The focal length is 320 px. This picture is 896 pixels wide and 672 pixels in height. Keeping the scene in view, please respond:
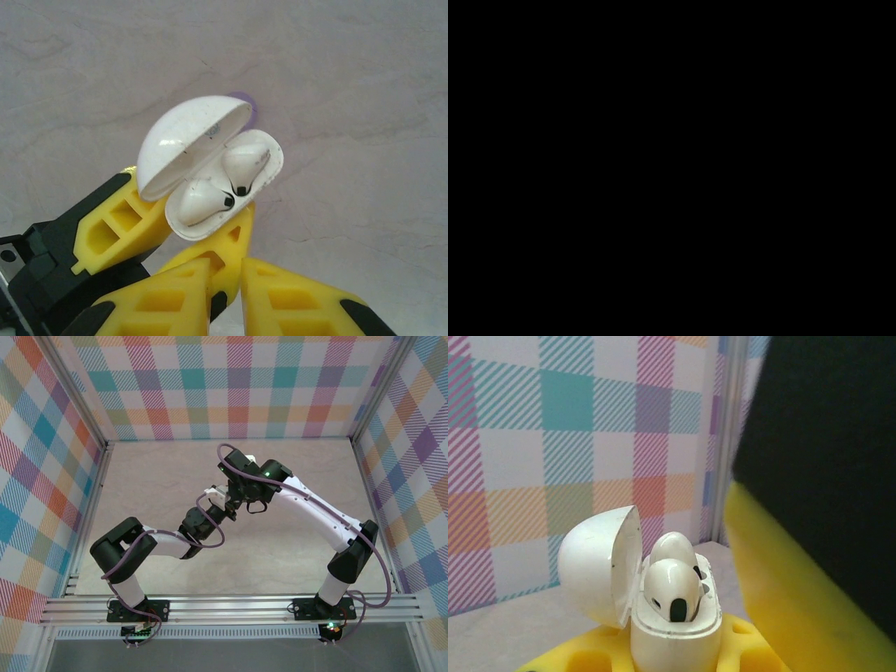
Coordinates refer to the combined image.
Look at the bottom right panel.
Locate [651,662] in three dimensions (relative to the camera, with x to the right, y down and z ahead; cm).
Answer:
(-0.4, 3.2, 6.2)

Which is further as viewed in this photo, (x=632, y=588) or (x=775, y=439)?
(x=632, y=588)

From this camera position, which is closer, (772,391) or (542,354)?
(772,391)

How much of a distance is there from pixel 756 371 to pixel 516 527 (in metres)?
0.586

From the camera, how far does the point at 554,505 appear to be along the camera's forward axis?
1.757ft

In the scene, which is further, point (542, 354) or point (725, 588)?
point (725, 588)

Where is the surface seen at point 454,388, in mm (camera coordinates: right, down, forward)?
(-280, -149, 412)

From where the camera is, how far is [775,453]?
1.21 inches

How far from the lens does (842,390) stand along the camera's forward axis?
0.027 m

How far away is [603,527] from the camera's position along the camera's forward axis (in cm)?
7.4

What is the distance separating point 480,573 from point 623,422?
0.346 meters

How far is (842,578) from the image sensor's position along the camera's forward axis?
28 mm

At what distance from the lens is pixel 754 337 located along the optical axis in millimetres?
707

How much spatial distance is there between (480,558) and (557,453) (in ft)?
0.650

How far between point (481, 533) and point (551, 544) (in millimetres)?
110

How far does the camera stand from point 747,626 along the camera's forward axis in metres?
0.077

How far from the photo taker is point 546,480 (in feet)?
1.696
